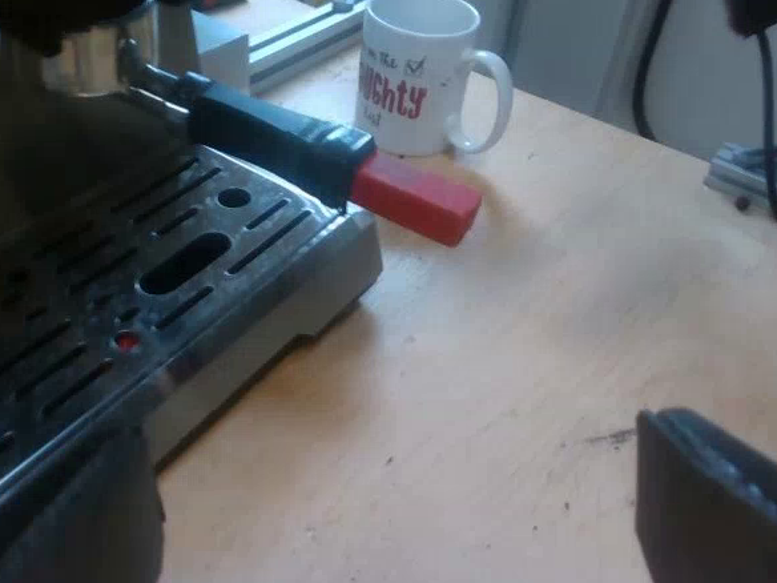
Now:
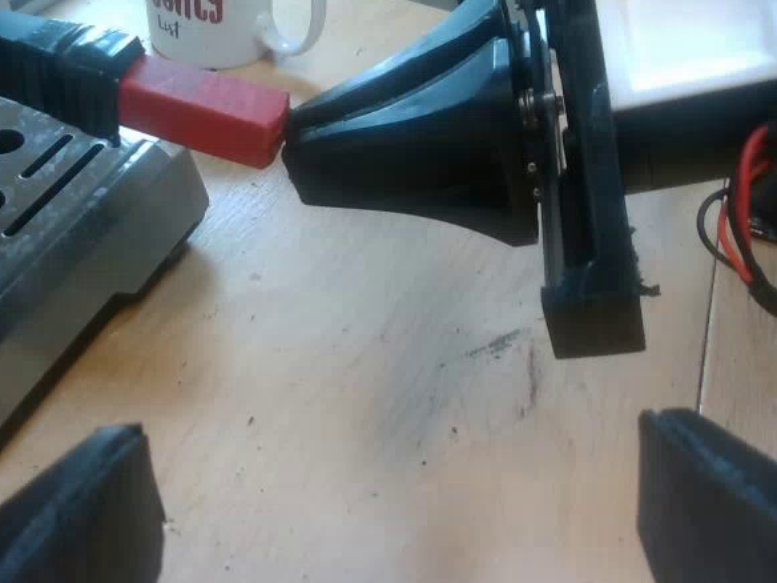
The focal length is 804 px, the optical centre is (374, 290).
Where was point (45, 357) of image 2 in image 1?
[240, 375]
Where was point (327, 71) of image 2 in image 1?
[499, 170]
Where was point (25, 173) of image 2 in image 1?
[249, 226]
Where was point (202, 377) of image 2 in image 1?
[355, 416]
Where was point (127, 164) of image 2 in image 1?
[326, 230]
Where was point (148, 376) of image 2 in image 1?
[312, 406]
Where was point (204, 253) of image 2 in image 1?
[371, 311]
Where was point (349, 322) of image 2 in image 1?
[486, 393]
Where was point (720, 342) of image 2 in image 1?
out of view
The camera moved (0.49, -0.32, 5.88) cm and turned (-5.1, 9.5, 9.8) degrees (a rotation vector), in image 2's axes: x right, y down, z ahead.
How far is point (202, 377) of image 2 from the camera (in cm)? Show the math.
Same point in image 1: (355, 416)
Lens distortion: small
Without the rotation = (355, 416) rotated by (5.1, -9.5, -9.8) degrees = (237, 358)
Disparity in x = 237 − 202 = 35 px
Pixels from centre = 237 − 374 = -137 px
Depth = (focal length × move right − pixels from centre × move ahead) / disparity = (804 × 0.49 − (-137) × 5.88) / 35 = (393.96 − (-805.56)) / 35 = 1199.52 / 35 = 34.3 cm
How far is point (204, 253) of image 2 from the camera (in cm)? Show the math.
Same point in image 1: (371, 311)
Lens distortion: small
Without the rotation = (371, 311) rotated by (5.1, -9.5, -9.8) degrees = (234, 251)
Disparity in x = 234 − 204 = 30 px
Pixels from centre = 234 − 374 = -140 px
Depth = (focal length × move right − pixels from centre × move ahead) / disparity = (804 × 0.49 − (-140) × 5.88) / 30 = (393.96 − (-823.2)) / 30 = 1217.16 / 30 = 40.6 cm
